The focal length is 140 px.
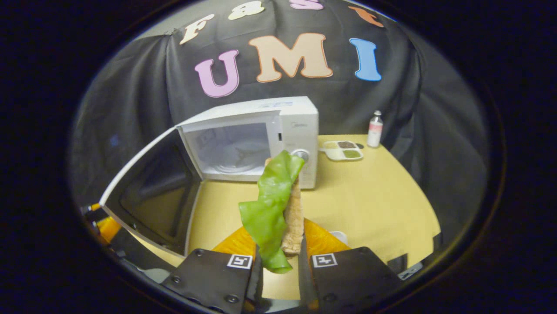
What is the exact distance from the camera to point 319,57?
44.8cm

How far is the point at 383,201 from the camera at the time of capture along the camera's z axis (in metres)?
0.310

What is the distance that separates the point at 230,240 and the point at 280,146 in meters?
0.295

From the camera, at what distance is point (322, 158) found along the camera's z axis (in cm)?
53.2

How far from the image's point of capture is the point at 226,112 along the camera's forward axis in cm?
36.8

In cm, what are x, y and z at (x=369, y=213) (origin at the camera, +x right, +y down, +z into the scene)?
(24.3, 16.6, 29.1)

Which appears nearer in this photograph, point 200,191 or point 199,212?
point 199,212

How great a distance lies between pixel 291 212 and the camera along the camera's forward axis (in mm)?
108

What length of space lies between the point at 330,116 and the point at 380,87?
0.358m

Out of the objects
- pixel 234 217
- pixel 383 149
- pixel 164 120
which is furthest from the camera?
pixel 164 120

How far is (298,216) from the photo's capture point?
0.107 meters

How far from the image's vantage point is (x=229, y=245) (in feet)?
0.261

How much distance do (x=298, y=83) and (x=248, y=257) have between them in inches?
26.95

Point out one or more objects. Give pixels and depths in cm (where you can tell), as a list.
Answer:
- green lettuce leaf (267, 209): 9.5 cm
- divided dish (341, 150): 53.8 cm
- white microwave oven (260, 139)
- small bottle (374, 128): 49.0 cm

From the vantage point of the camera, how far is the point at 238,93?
60.7 centimetres

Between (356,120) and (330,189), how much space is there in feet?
1.555

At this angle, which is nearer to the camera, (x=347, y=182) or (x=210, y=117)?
(x=210, y=117)

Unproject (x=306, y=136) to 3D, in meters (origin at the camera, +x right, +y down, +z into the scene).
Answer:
(0.060, -0.058, 0.296)
